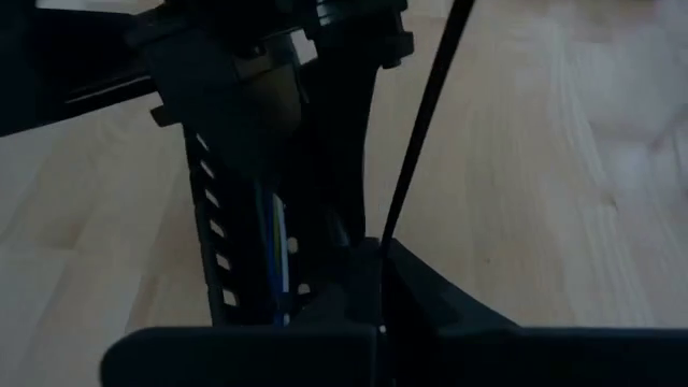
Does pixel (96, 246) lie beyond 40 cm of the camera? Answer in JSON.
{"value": false}
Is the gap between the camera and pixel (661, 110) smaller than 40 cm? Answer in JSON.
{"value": true}
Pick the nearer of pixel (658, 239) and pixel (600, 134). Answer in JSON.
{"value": "pixel (658, 239)"}
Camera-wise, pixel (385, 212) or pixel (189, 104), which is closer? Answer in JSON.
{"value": "pixel (189, 104)"}
